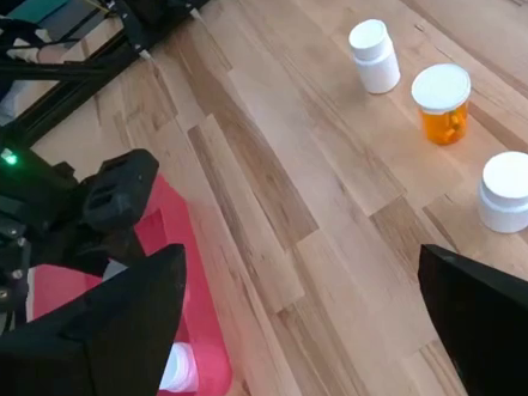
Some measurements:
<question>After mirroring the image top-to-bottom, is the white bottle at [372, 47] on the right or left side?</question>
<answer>right</answer>
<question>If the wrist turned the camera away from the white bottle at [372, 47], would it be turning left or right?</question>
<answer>left</answer>
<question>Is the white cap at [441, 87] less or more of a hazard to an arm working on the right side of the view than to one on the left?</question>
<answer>more</answer>
